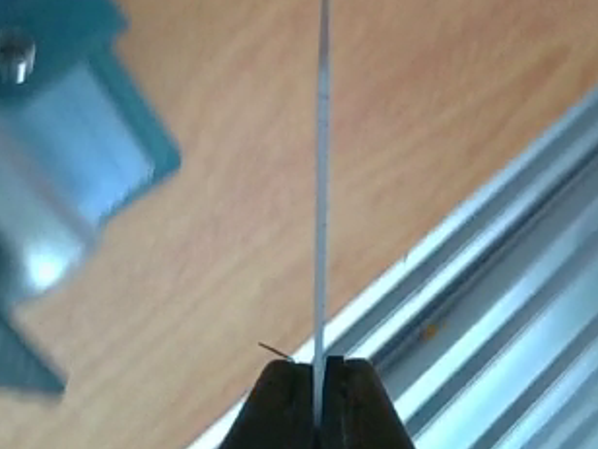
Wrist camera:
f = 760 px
camera-to-surface at (x=410, y=152) distance:
25.3 centimeters
the surface at (x=565, y=205) depth (from camera):
29.3 centimeters
depth reading for the surface at (x=416, y=201):
25.9 centimeters
measured distance the surface at (x=410, y=152) to the surface at (x=197, y=123):
7.5 centimeters
camera depth of the surface at (x=197, y=123):
22.0 centimeters
the surface at (x=431, y=366) camera range:
27.5 centimeters
